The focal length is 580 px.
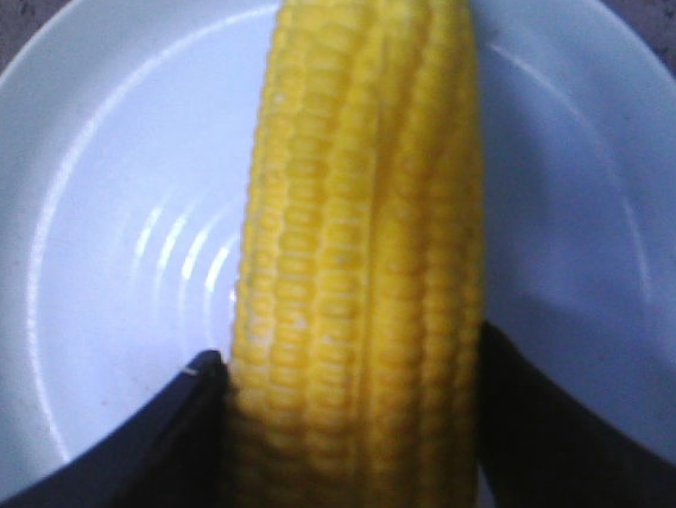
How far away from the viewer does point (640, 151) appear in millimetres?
129

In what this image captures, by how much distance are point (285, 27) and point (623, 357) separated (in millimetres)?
103

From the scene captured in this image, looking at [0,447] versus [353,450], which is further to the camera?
[0,447]

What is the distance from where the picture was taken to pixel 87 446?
15.7 centimetres

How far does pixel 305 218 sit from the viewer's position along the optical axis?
3.92 inches

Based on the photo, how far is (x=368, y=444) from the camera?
9.6cm

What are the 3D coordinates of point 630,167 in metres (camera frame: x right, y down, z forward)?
(0.065, -0.019, 0.131)

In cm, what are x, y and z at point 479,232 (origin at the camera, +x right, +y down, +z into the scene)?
(2.7, -0.4, 11.2)

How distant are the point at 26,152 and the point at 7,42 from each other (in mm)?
35

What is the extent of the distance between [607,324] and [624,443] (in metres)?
0.064

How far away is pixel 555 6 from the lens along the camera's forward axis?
12.7cm

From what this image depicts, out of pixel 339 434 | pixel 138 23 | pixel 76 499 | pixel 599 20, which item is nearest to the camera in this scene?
pixel 76 499

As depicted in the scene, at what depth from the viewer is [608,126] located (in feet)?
0.430

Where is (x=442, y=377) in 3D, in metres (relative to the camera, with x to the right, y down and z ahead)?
(0.018, 0.021, 0.099)

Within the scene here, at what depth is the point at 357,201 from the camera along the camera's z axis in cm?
9.9

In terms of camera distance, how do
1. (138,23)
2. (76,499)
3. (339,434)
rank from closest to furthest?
1. (76,499)
2. (339,434)
3. (138,23)

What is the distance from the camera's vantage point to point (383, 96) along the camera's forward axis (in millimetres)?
102

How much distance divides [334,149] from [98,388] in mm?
100

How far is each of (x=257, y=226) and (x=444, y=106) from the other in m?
0.040

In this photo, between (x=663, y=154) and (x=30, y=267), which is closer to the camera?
(x=663, y=154)

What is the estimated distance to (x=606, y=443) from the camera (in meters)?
0.078

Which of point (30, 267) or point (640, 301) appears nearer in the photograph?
point (640, 301)

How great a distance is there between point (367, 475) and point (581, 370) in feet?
0.221
